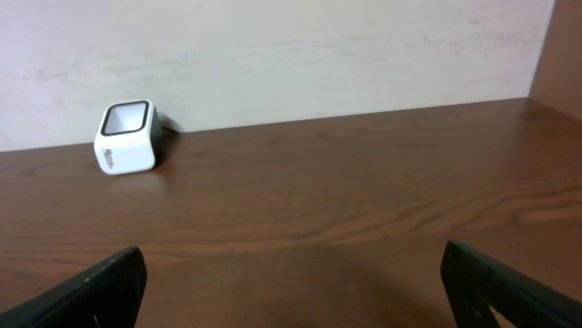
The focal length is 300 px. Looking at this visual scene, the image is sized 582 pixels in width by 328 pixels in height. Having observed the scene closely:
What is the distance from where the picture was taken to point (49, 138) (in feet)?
1.980

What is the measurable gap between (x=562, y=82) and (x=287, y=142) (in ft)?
1.703

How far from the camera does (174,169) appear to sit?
0.485 m

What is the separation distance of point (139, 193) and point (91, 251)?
0.109m

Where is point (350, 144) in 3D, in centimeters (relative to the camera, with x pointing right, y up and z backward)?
(10.6, 3.1, -50.4)

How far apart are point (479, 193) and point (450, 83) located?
314mm

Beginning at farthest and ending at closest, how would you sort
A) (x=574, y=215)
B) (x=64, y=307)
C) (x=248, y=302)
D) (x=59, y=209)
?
(x=59, y=209) > (x=574, y=215) > (x=248, y=302) > (x=64, y=307)

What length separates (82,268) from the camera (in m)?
0.319

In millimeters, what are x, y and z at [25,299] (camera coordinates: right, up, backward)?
(-260, -135, -291)

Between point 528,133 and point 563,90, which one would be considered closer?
point 528,133

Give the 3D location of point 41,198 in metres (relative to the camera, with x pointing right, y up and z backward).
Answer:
(-0.378, -0.054, -0.446)

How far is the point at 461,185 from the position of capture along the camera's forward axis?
382mm

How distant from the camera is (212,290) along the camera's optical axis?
0.918 feet

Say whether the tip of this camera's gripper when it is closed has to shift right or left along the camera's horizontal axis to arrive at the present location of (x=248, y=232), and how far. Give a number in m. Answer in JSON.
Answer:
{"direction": "left", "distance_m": 0.046}

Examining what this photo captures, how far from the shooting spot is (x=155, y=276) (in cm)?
30.0

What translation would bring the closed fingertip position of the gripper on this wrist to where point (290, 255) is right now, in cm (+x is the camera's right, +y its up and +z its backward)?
(0.3, -6.2, -21.3)

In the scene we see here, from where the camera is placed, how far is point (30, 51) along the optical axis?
514mm

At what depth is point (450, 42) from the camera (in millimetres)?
551

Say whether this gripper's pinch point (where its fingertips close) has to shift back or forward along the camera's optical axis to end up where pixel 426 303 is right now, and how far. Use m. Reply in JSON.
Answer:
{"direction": "forward", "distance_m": 0.154}

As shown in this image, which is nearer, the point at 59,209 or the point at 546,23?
the point at 59,209

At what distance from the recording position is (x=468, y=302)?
83 millimetres

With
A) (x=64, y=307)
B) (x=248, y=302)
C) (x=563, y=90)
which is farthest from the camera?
(x=563, y=90)

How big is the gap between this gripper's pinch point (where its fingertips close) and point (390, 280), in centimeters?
21.4

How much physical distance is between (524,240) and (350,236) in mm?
173

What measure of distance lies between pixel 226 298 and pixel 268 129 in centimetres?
36.6

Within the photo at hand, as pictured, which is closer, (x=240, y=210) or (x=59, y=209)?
(x=240, y=210)

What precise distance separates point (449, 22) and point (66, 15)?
2.185 feet
